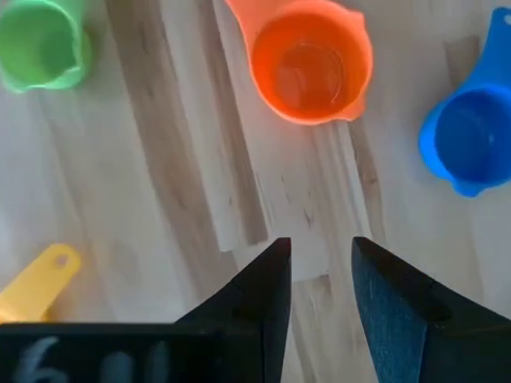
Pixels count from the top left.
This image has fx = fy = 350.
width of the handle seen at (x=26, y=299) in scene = 33mm
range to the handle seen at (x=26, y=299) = 263mm
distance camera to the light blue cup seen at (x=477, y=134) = 289mm
